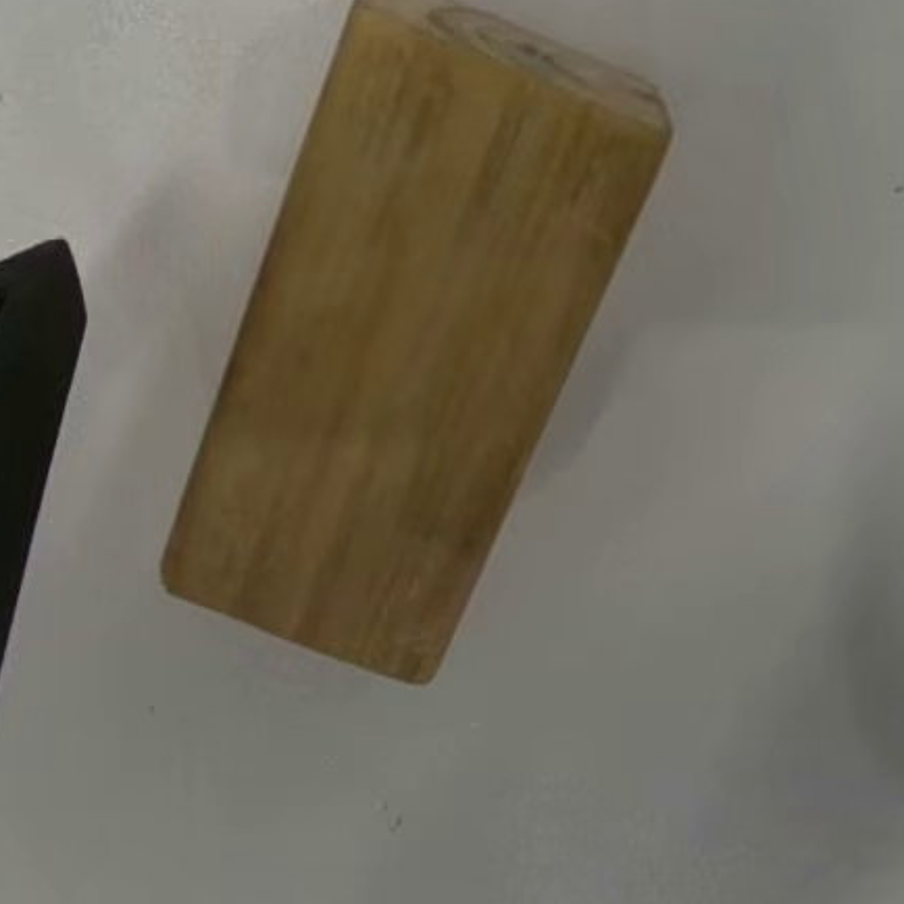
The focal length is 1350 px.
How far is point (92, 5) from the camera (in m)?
0.140
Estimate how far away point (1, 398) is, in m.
0.102
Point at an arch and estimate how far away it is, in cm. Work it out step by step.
Location: (413, 328)
Endpoints: (259, 275), (558, 395)
Size in pixels = √((558 - 259)² + (395 - 275)²) = 322 px
Real size ≈ 2.8 cm
Distance = focal length · real size / size in pixels = 1350 · 2.8 / 322 = 11.7 cm
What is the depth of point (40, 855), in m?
0.179
